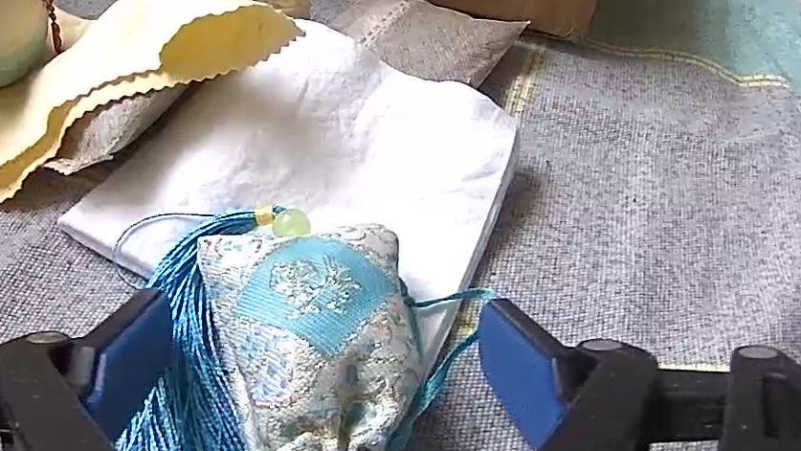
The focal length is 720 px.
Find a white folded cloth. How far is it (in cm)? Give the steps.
Location: (333, 127)
Edges: (146, 142), (513, 173)
Size in the image = √((513 − 146)² + (173 − 142)²) = 368 px
Real size ≈ 10.5 cm
Distance from the camera = focal length × real size / size in the image = 720 × 10.5 / 368 = 20.5 cm
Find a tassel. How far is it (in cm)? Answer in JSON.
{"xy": [195, 382], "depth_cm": 15.4}
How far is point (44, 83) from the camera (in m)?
0.209
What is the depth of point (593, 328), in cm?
17.4
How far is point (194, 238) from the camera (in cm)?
17.6
